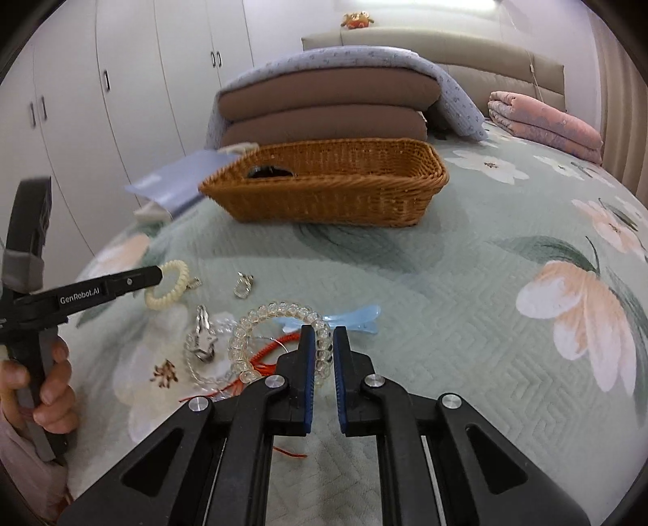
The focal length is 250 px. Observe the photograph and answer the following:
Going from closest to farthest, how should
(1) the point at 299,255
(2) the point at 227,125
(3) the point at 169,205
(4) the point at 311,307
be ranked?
(4) the point at 311,307, (1) the point at 299,255, (3) the point at 169,205, (2) the point at 227,125

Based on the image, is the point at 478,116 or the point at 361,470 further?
the point at 478,116

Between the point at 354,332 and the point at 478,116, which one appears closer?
the point at 354,332

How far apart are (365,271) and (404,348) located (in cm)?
8.1

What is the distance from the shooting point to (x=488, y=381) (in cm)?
11.9

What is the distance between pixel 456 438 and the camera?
0.159 feet

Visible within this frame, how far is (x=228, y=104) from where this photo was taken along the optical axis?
0.582m

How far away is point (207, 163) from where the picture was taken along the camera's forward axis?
1.597 ft

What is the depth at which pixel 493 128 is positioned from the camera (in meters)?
0.837

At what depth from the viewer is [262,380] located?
78 mm

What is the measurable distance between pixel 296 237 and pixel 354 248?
0.215 feet

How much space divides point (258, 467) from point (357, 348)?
0.389ft

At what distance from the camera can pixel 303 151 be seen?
372 mm

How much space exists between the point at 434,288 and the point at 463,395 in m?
0.091

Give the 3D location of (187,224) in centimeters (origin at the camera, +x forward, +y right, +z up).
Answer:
(33.9, -20.9, 6.9)

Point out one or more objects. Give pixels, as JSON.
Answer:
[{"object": "clear hair tie", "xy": [279, 338]}]

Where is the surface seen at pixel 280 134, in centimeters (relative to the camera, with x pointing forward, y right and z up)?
(61.1, -11.9, 37.2)

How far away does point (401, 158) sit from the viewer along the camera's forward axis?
333 mm
